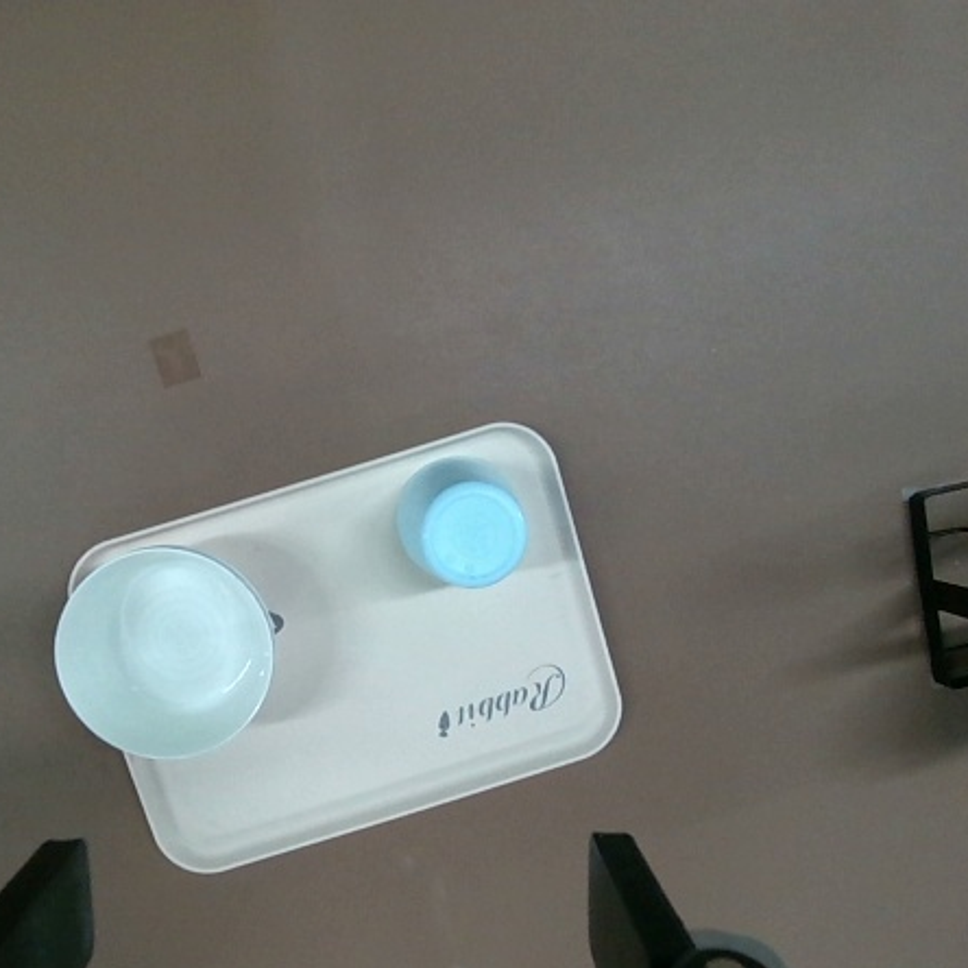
Where does the tray at (421, 692) sit, left or right, with respect to the gripper? Tell me briefly.
Relative to my fingers, the tray at (421, 692) is on my right.
How far ahead of the fingertips is the tray at (421, 692), measured along the gripper's pointing direction? Tell me briefly.
The approach depth from the fingertips to the tray at (421, 692) is about 36.6 cm.
